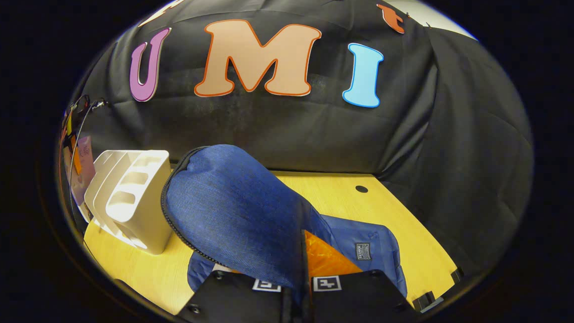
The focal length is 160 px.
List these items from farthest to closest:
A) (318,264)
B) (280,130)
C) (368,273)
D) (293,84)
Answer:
(280,130) > (293,84) > (318,264) > (368,273)

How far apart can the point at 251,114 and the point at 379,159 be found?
1.839 feet

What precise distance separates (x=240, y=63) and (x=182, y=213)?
0.448 metres

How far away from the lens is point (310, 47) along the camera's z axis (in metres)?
0.363

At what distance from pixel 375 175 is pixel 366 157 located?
0.490ft

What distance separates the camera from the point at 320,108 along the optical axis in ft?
1.566

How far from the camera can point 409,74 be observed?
16.93 inches

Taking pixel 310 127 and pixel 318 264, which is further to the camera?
pixel 310 127

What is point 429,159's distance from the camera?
598 millimetres

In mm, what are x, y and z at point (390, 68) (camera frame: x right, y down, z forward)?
(386, -412, 419)

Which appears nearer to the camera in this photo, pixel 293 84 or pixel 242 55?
pixel 242 55

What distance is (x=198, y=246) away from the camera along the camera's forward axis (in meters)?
0.064

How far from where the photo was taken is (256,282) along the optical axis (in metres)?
0.059

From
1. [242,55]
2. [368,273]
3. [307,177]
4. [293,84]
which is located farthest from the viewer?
[307,177]

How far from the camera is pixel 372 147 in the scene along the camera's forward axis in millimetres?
583

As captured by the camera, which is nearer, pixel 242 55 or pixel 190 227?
pixel 190 227

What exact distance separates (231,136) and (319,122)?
288mm

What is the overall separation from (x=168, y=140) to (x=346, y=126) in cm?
63.1

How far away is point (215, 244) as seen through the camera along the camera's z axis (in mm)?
67

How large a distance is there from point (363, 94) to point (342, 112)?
115mm

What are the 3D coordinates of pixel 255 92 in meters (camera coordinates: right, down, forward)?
(-0.094, -0.226, 0.420)

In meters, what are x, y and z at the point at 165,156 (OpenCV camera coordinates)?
(-0.280, -0.016, 0.291)

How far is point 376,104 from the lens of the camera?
493mm
